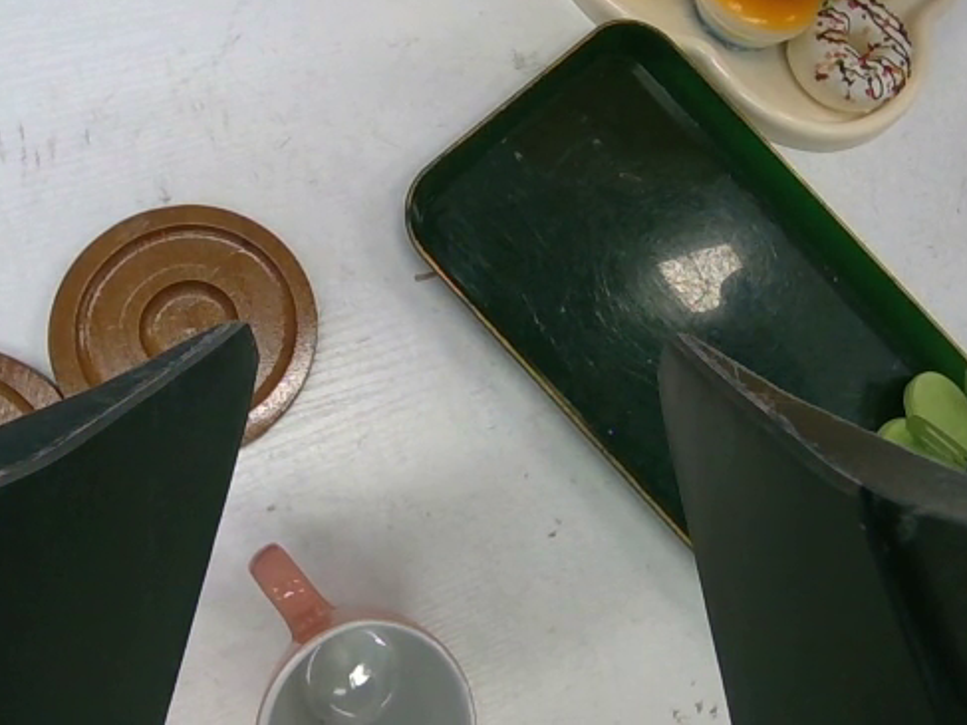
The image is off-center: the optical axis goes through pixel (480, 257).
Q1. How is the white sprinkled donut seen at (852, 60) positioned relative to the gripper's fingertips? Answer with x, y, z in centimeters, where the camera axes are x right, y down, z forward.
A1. (20.7, -12.4, 27.1)

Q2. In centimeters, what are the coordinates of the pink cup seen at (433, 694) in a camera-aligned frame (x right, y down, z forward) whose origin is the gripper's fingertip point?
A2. (-1.1, 12.9, 10.9)

